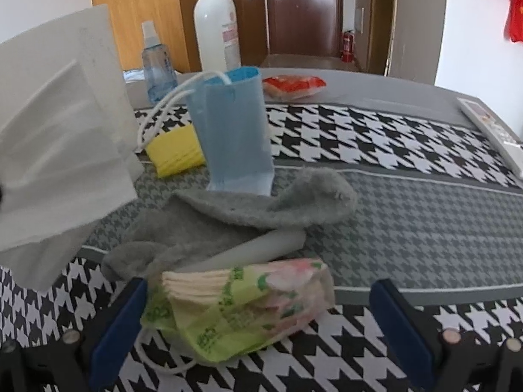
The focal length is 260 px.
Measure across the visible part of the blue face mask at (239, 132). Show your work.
True size: about 4.4 cm
Edges: (199, 140), (269, 128)
Apparent size = sqrt((269 - 199)^2 + (140 - 128)^2) = 71 px
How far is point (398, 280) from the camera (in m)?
0.134
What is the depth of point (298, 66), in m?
2.841
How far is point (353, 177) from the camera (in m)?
0.199
